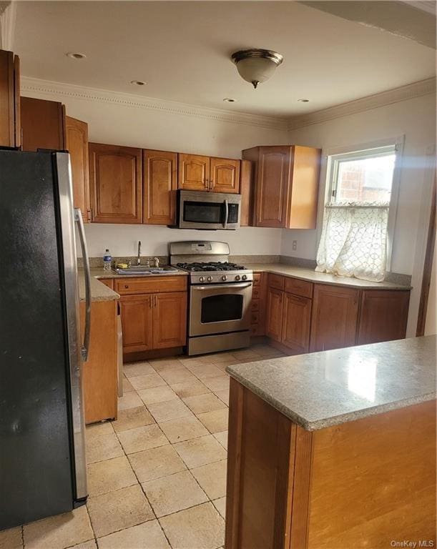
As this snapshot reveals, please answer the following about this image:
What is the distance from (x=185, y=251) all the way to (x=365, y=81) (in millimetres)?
2425

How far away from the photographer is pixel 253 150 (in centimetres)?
448

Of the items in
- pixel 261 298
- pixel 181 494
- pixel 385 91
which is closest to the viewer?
pixel 181 494

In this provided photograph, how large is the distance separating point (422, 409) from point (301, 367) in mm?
410

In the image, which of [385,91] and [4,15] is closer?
[4,15]

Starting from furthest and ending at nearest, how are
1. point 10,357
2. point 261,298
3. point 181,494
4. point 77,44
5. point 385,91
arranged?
point 261,298, point 385,91, point 77,44, point 181,494, point 10,357

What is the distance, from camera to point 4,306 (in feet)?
5.32

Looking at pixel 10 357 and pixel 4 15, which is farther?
pixel 4 15

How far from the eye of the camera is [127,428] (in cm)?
268

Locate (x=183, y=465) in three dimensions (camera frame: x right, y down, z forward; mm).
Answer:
(-211, 1148, 2320)

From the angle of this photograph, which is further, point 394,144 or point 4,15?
point 394,144

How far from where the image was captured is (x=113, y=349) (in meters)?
2.64

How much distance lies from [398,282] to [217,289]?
1750 mm

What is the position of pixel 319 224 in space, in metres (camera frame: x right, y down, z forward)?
(1.17, -0.58, 4.49)

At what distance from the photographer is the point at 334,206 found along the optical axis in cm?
423

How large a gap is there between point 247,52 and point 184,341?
8.80 feet

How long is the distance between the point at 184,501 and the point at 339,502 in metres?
1.12

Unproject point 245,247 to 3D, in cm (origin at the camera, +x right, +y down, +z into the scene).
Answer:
(35, -34, 489)

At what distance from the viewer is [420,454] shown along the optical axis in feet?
4.33

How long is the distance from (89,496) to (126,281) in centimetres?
198

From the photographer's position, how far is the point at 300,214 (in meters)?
4.38

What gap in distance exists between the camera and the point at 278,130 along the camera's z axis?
15.9 feet

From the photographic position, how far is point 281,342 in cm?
430
